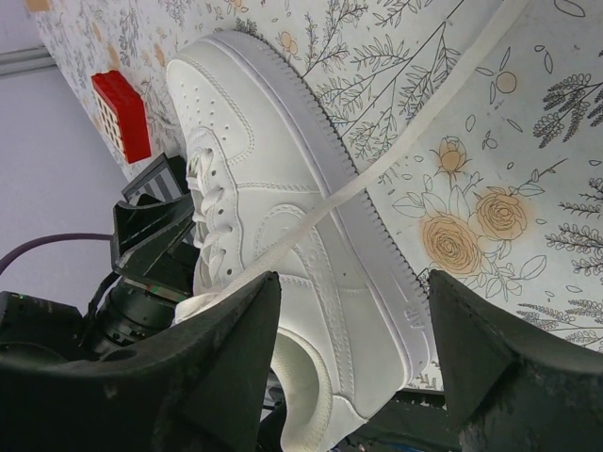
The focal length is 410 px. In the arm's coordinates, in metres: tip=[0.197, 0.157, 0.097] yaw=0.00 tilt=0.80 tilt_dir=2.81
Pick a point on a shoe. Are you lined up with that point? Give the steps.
Shoe: pixel (270, 164)
Going straight down, the gripper lands at: (487, 186)
Gap right in the picture ≈ -0.119 m
Gap up in the picture ≈ -0.012 m, after correcting for the viewing angle (in raw pixels, the point is above the landing spot)
Picture right, in the arm's axes = (cos(yaw), sin(yaw)) = (cos(0.00), sin(0.00)) = (1.000, 0.000)
Picture up, in the arm's axes = (-sin(yaw), cos(yaw)) = (0.000, 1.000)
Move = gap right × picture right + gap up × picture up = -0.119 × (1.000, 0.000) + (-0.012) × (0.000, 1.000) = (-0.119, -0.012) m
Goal = tip + move = (0.197, 0.157) + (-0.119, -0.012) = (0.078, 0.145) m
Length of the move = √((-0.119)² + (-0.012)²) = 0.120 m
Lined up (within 0.02 m)? 0.120 ≥ 0.02, so no
